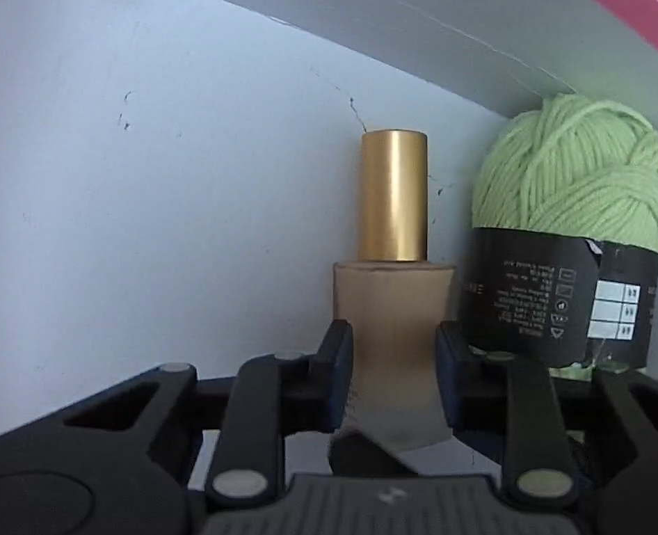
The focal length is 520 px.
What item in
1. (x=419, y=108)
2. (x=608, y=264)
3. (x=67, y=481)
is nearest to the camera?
(x=67, y=481)

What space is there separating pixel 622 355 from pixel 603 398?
0.08 meters

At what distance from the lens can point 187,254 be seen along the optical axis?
0.17m

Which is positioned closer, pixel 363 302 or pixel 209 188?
pixel 363 302

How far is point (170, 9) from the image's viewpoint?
161 millimetres

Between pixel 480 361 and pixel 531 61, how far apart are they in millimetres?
105

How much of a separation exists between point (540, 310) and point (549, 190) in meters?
0.04

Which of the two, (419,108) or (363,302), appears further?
(419,108)

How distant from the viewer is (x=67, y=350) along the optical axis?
157mm

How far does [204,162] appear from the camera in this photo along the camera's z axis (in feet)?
0.56

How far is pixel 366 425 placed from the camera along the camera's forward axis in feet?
0.49

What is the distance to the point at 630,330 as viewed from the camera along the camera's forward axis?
15.0 cm

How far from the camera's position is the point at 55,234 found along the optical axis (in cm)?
15.4

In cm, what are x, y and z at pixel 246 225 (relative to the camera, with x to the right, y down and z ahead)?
(-2.8, -1.4, 17.6)

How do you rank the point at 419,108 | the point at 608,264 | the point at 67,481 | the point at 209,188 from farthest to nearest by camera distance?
the point at 419,108, the point at 209,188, the point at 608,264, the point at 67,481

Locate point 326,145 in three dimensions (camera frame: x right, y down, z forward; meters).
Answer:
(-0.001, -0.044, 0.184)

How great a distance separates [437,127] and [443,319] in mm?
84

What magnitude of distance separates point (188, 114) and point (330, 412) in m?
0.11

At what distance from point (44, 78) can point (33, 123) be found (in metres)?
0.02

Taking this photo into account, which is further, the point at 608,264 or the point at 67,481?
the point at 608,264

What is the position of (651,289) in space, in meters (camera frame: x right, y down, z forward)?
(0.110, 0.010, 0.154)

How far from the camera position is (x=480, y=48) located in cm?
15.7

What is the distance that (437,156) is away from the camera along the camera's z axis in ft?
0.65
